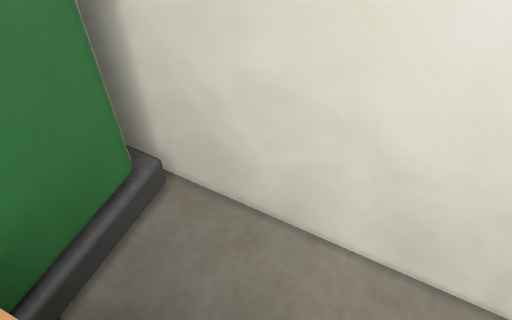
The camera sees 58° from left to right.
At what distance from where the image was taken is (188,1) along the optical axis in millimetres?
1404

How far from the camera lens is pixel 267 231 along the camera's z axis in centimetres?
203.7

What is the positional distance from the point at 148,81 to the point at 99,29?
253 millimetres

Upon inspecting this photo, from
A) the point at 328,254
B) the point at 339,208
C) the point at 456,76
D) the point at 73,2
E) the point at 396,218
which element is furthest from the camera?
the point at 328,254

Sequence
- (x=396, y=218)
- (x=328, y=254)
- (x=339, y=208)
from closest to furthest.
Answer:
(x=396, y=218), (x=339, y=208), (x=328, y=254)

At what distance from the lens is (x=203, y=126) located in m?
1.84

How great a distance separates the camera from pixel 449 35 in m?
1.09

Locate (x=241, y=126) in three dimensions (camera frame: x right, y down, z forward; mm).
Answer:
(-54, -124, 1721)

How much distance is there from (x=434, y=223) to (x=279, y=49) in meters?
0.80

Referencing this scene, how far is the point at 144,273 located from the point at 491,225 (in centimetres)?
130.8

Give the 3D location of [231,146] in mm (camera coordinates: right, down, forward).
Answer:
(-97, -53, 1845)

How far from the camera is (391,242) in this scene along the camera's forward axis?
5.877 ft

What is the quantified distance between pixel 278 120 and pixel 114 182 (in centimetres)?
74.5

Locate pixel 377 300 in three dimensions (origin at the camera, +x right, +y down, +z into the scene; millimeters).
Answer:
(479, 553, 1837)

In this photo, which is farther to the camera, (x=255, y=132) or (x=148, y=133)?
(x=148, y=133)

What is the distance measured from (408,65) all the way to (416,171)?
1.295 ft

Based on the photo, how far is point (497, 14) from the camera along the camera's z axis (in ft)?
3.29

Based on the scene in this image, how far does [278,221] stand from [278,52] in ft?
2.98

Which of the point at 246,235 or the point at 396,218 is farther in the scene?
the point at 246,235

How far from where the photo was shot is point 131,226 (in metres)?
2.06

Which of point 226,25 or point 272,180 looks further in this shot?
point 272,180

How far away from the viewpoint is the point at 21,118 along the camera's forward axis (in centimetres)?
133.6

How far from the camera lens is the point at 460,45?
1094 millimetres
